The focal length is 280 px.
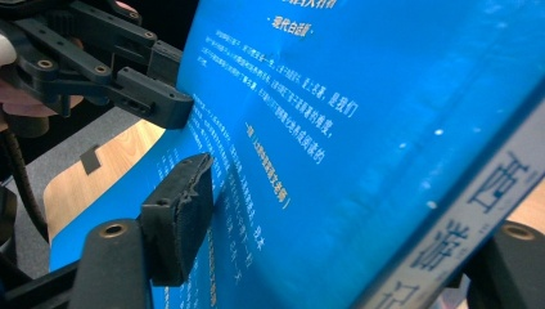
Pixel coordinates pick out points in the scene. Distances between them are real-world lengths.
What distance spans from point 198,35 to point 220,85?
4.4 centimetres

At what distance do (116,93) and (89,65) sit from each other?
0.058 ft

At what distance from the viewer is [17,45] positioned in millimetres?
130

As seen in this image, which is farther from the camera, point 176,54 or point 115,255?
point 176,54

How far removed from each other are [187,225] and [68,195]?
371mm

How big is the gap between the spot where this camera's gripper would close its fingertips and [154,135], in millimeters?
320

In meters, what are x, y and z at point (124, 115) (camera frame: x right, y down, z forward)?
(-0.768, -0.204, 1.447)

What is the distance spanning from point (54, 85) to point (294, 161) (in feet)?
0.43

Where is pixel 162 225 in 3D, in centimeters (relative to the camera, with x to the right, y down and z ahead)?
(-2.7, 1.8, 6.9)

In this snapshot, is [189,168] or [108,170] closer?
[189,168]

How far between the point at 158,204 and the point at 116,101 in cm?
10.7

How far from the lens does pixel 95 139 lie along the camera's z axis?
1391mm

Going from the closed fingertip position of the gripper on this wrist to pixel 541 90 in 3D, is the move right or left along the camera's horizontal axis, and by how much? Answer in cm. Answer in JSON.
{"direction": "right", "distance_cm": 3.2}

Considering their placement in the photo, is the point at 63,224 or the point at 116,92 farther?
the point at 63,224

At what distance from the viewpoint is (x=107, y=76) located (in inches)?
5.62

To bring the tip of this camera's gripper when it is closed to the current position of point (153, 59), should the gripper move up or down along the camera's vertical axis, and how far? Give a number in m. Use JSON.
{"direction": "up", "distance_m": 0.068}

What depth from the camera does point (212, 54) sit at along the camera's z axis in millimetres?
146

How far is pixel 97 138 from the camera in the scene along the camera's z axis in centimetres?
139.2

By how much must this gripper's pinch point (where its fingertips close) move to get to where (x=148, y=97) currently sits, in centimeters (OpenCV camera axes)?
(-7.6, -3.8, 3.9)

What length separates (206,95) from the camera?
0.15m

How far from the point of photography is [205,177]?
91 millimetres

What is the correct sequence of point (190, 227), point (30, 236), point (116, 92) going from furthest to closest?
1. point (30, 236)
2. point (116, 92)
3. point (190, 227)

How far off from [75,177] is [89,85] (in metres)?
0.30

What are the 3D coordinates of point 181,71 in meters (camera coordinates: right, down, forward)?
(-0.056, -0.052, 0.174)

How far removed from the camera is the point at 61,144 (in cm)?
142.3

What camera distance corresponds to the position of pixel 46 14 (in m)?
0.16

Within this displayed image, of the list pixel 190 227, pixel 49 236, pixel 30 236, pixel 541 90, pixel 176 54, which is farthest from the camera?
pixel 30 236
